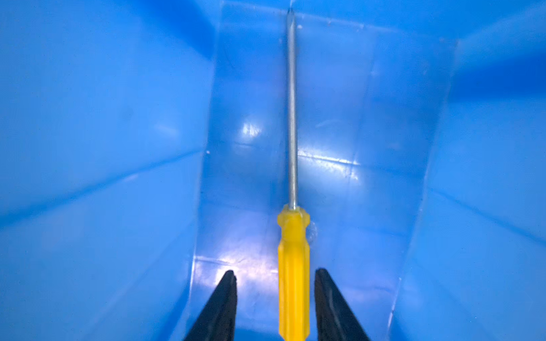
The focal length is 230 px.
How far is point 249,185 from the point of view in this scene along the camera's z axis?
129mm

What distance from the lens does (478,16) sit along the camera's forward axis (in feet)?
0.290

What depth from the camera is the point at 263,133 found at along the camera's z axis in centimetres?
12.2

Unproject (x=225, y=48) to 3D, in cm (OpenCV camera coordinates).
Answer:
(-2.4, -5.9, 11.1)

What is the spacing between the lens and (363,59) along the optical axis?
11.3 centimetres

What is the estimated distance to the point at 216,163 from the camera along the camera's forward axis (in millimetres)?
126

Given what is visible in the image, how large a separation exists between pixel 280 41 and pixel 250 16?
0.019 m

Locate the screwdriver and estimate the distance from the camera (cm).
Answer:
[293,279], 11.5 cm

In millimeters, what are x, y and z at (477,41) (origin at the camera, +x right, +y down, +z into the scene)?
(93, -56, 102)

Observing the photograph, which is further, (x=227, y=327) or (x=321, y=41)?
(x=321, y=41)

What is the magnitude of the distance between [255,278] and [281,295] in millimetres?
30

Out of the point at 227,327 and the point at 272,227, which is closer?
the point at 227,327

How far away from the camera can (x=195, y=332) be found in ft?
0.209

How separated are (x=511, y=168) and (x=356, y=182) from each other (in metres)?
0.060

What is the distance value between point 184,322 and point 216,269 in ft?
0.246

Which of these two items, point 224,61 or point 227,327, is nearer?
point 227,327

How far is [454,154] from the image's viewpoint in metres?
0.114

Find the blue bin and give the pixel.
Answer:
(74,133)

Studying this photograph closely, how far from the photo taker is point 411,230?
5.35 inches
